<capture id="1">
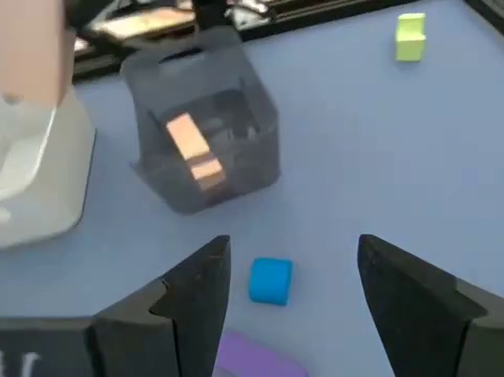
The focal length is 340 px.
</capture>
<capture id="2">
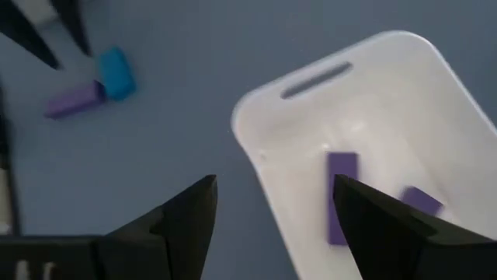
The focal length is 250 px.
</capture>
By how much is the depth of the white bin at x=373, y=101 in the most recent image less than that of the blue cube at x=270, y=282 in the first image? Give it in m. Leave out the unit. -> 0.04
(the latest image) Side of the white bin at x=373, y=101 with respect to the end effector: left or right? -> right
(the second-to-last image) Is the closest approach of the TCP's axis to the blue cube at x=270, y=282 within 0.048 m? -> No
